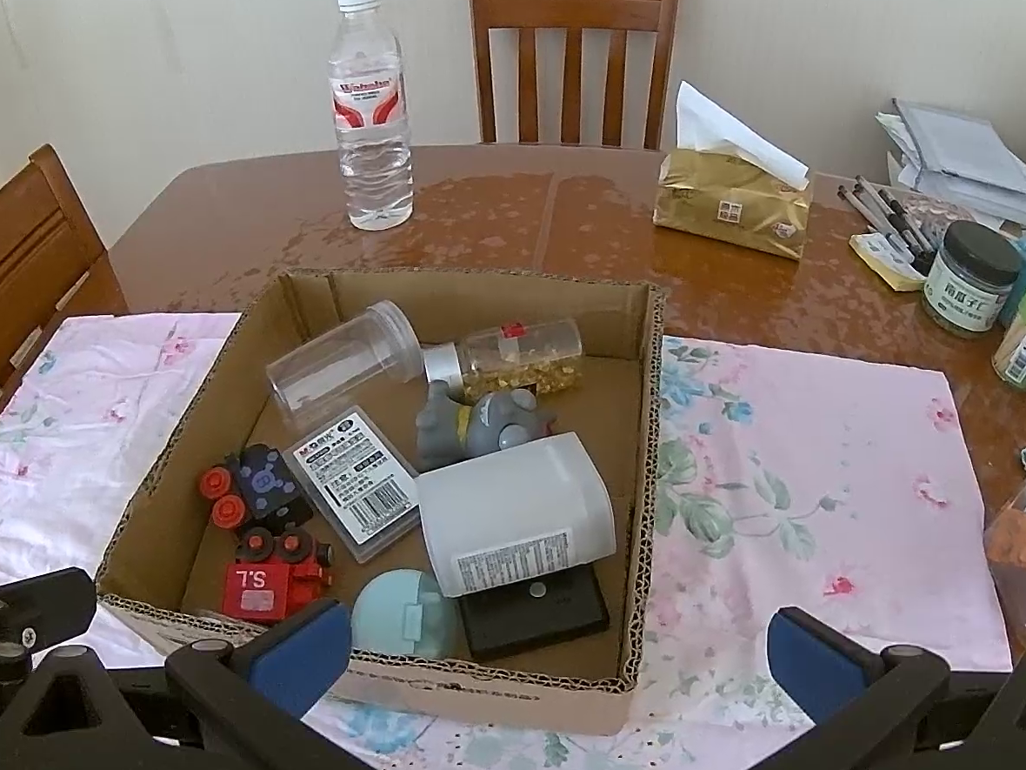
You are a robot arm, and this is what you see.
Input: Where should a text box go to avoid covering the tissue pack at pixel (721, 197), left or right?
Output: left
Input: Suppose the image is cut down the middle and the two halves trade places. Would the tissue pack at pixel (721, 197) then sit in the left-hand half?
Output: yes
